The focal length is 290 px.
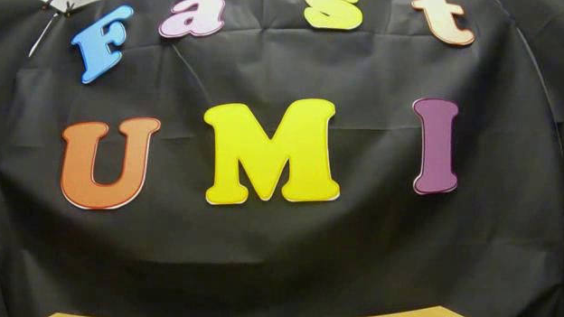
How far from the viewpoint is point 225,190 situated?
27.30 inches

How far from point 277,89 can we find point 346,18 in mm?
376

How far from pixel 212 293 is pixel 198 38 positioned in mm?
820

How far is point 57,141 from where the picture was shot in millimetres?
700

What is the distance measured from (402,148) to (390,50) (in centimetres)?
36.2

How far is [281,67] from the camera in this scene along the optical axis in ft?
2.55

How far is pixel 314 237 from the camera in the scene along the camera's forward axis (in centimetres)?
66.3

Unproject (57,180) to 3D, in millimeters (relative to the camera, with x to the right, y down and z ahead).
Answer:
(-652, 33, 663)

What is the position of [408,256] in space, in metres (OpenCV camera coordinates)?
(0.335, 0.278, 0.669)

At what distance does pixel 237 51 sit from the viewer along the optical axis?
78.5 cm

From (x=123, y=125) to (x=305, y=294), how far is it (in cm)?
72.5

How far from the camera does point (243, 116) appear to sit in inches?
29.51

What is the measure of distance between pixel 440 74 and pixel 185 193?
82.4 centimetres

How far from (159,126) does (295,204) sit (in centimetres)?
43.7

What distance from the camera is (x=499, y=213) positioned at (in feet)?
2.18

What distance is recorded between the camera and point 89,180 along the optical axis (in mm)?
679

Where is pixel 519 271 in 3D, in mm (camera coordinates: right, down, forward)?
(718, 333, 589)

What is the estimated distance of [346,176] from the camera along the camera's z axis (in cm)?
70.9
